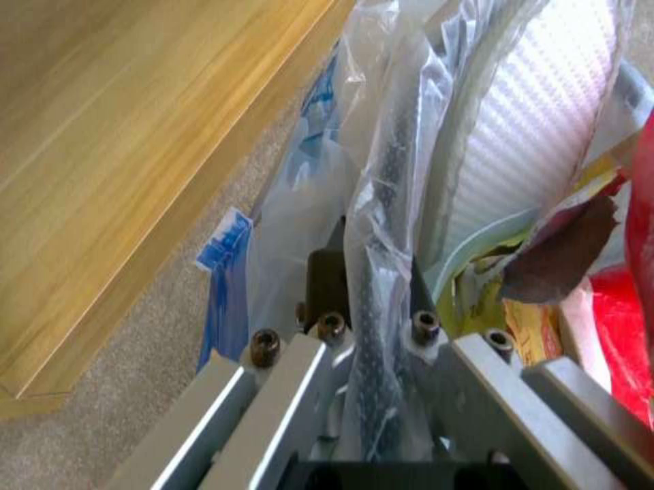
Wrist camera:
### Could you check which is nearer to the camera, pixel (41, 355) or pixel (573, 127)?
pixel (573, 127)

### Report the depth value at pixel (138, 193). Answer in cm.
34.3 centimeters

### What's the distance to pixel (154, 463) from the camera position, in cm?
6.5 centimeters

### What's the camera depth reading for pixel (465, 380), in cm?
8.1 centimeters

### Report the depth value at pixel (116, 24). Answer in cm.
38.5 centimeters

### Pixel (122, 223) — depth, in cm?
33.3 centimeters

### how far away is pixel (41, 355) from pixel (154, 463)
Answer in cm.
31.8 centimeters

### In three-dimensional space, how far apart are pixel (122, 223) and pixel (573, 127), in cm?
36.5 centimeters

